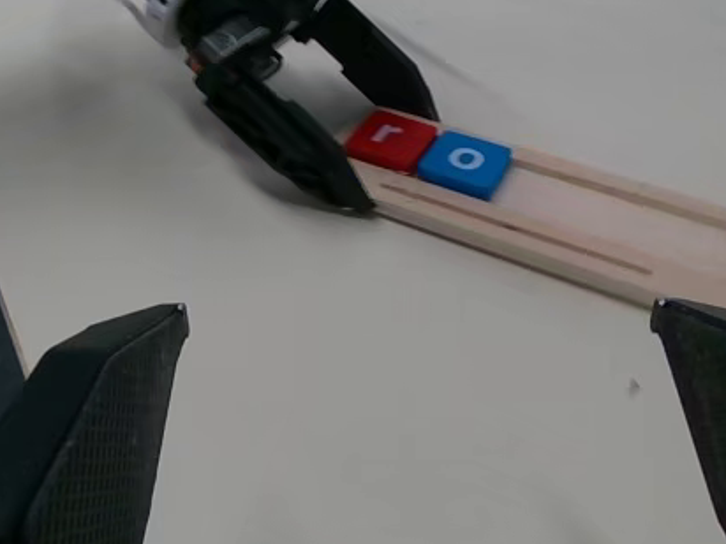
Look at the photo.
How much distance separates the camera from pixel column 568, row 199? I need it in metres.
0.276 m
Guess how far pixel column 307, row 118 is from the lens. I need it in metres.
0.258 m
what is distance of pixel column 517, row 138 to the camera
I need it in metres.
0.305 m
Compared with pixel column 390, row 74, is pixel column 698, row 360 farther from the camera? Answer yes or no.
no
What distance separates pixel column 563, row 280 from the camera? I need it in metres.
0.250 m
What depth would a depth sensor at the camera report for pixel column 437, row 208? I need it in metres.
0.269 m
